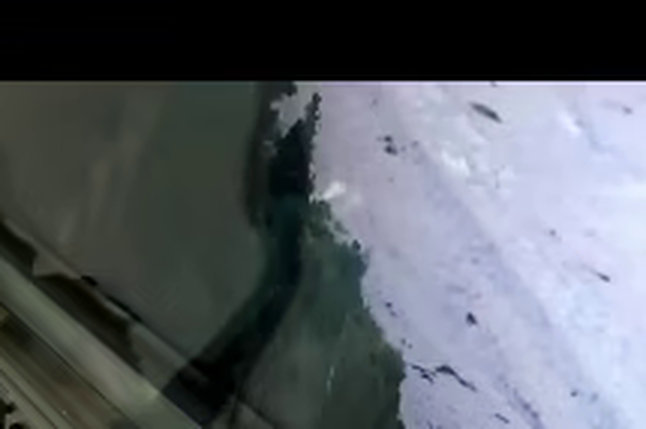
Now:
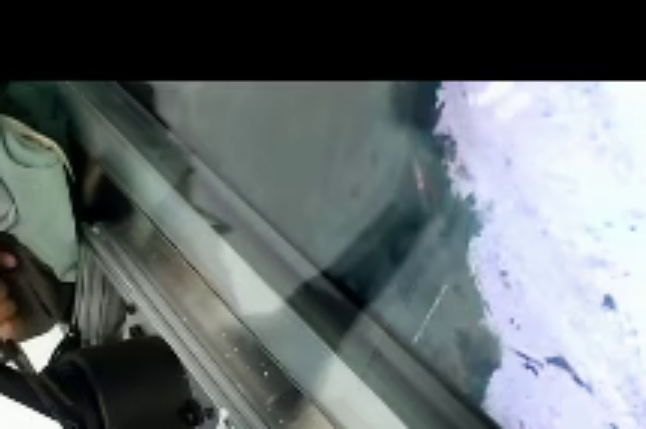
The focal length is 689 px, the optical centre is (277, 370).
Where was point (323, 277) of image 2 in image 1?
[191, 366]
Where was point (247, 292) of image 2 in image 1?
[123, 384]
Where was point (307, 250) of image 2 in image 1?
[175, 343]
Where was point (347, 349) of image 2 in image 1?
[217, 428]
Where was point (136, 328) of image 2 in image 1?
[16, 427]
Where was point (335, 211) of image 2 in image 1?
[195, 307]
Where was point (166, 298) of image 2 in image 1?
[45, 396]
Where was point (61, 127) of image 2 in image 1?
out of view
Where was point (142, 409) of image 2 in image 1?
out of view
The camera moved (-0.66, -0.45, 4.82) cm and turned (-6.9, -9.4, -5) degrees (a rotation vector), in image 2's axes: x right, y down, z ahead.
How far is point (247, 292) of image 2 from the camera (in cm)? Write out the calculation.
Same point in image 1: (123, 384)
Lens distortion: small
Without the rotation = (123, 384) rotated by (6.9, 9.4, 5) degrees = (241, 293)
Disparity in x = 241 − 247 = -6 px, too small to triangulate
Depth ≈ 48.4 cm
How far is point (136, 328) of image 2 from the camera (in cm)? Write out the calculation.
Same point in image 1: (16, 427)
Lens distortion: small
Without the rotation = (16, 427) rotated by (6.9, 9.4, 5) degrees = (139, 326)
Disparity in x = 139 − 136 = 3 px, too small to triangulate
Depth ≈ 57.2 cm
